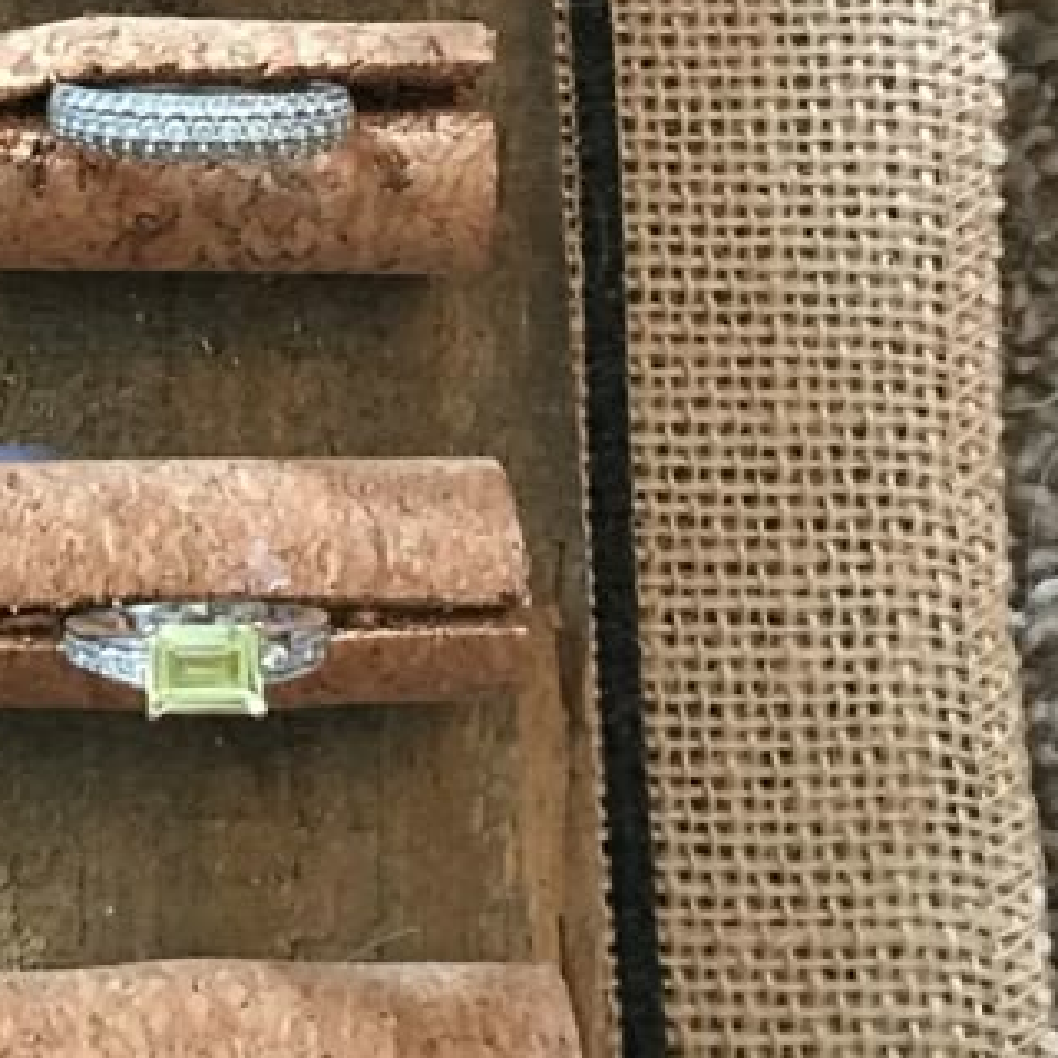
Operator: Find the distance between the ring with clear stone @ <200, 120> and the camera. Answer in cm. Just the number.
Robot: 32.7
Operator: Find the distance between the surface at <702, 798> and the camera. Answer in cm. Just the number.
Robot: 35.7
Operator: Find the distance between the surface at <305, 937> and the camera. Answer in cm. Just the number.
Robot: 33.3
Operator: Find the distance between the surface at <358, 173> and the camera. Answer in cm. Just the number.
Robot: 33.3
